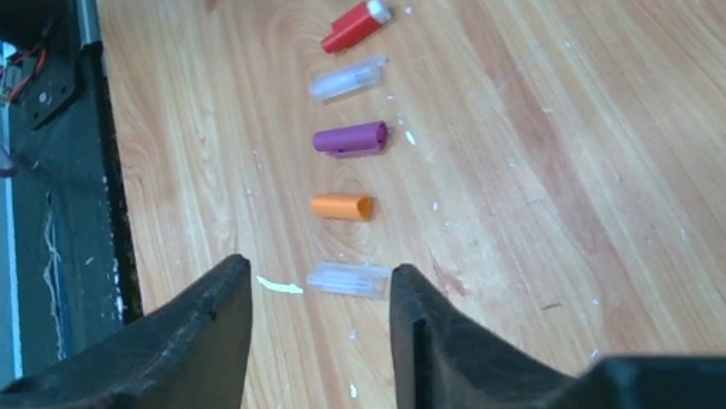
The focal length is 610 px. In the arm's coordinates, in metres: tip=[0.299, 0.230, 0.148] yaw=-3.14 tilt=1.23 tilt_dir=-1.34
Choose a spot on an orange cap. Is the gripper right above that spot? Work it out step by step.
Orange cap: pixel (334, 205)
Going straight down, the gripper lands at: (501, 316)
Gap right in the image: about -0.079 m
Gap up in the image: about 0.059 m
Image right, in the arm's axes = (cos(yaw), sin(yaw)) = (cos(-3.14), sin(-3.14)) = (-1.000, -0.002)
Image up, in the arm's axes = (-sin(yaw), cos(yaw)) = (0.002, -1.000)
Move = gap right * image right + gap up * image up = -0.079 * (-1.000, -0.002) + 0.059 * (0.002, -1.000) = (0.079, -0.059) m
New position = tip + move = (0.299, 0.230) + (0.079, -0.059) = (0.378, 0.171) m
Length of the move = sqrt(0.079^2 + (-0.059)^2) = 0.099 m
Lined up (within 0.02 m)? 0.099 >= 0.02, so no
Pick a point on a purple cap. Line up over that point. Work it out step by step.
Purple cap: pixel (347, 142)
Going straight down, the gripper lands at: (501, 316)
Gap right in the image: about -0.070 m
Gap up in the image: about 0.091 m
Image right, in the arm's axes = (cos(yaw), sin(yaw)) = (cos(-3.14), sin(-3.14)) = (-1.000, -0.002)
Image up, in the arm's axes = (-sin(yaw), cos(yaw)) = (0.002, -1.000)
Move = gap right * image right + gap up * image up = -0.070 * (-1.000, -0.002) + 0.091 * (0.002, -1.000) = (0.070, -0.091) m
New position = tip + move = (0.299, 0.230) + (0.070, -0.091) = (0.369, 0.139) m
Length of the move = sqrt(0.070^2 + (-0.091)^2) = 0.115 m
Lined up to begin with (within 0.02 m)? 0.115 >= 0.02, so no
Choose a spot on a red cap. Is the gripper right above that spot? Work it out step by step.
Red cap: pixel (364, 19)
Going straight down, the gripper lands at: (501, 316)
Gap right in the image: about -0.057 m
Gap up in the image: about 0.156 m
Image right, in the arm's axes = (cos(yaw), sin(yaw)) = (cos(-3.14), sin(-3.14)) = (-1.000, -0.002)
Image up, in the arm's axes = (-sin(yaw), cos(yaw)) = (0.002, -1.000)
Move = gap right * image right + gap up * image up = -0.057 * (-1.000, -0.002) + 0.156 * (0.002, -1.000) = (0.057, -0.156) m
New position = tip + move = (0.299, 0.230) + (0.057, -0.156) = (0.356, 0.074) m
Length of the move = sqrt(0.057^2 + (-0.156)^2) = 0.166 m
Lined up (within 0.02 m)? 0.166 >= 0.02, so no
